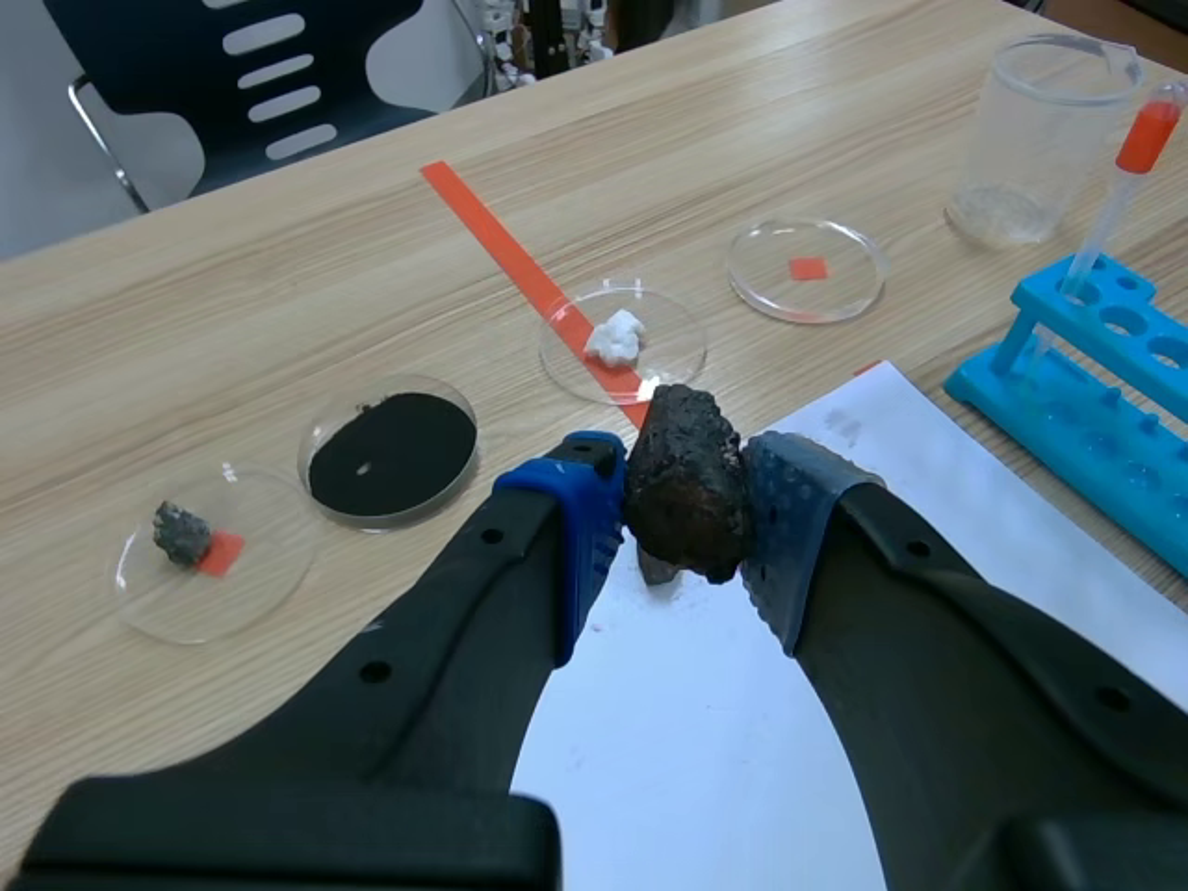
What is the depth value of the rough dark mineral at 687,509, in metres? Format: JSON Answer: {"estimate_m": 0.131}
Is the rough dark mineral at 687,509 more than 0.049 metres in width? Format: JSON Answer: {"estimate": false}
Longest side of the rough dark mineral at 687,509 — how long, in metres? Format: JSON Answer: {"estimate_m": 0.036}
